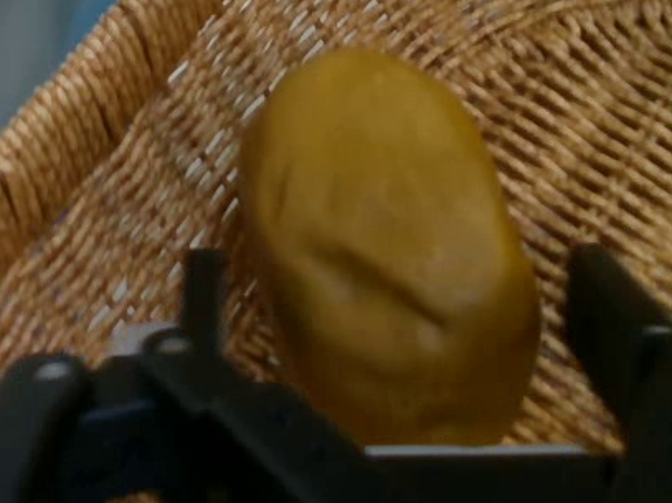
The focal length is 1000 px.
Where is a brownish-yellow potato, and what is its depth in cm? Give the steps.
Position in the image: (398, 282)
Opposite edges: (263, 287), (508, 221)
Size in pixels = sqrt((508 - 263)**2 + (287 - 221)**2) = 254 px
Physical size ~ 4.9 cm
Distance from the camera = focal length * physical size / size in pixels = 1000 * 4.9 / 254 = 19.3 cm
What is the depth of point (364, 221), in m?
0.188
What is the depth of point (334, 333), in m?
0.186
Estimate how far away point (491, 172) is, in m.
0.193
